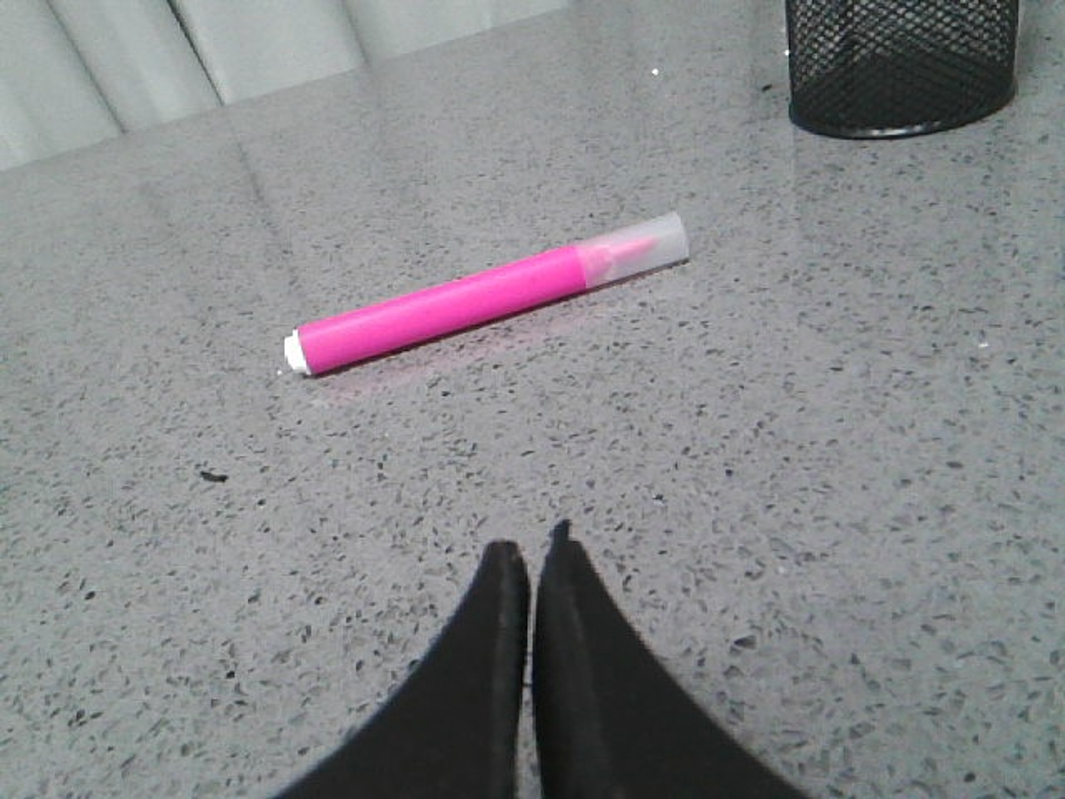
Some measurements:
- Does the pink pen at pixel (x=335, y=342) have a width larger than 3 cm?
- nope
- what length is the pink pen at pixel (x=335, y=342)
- ~13.2 cm
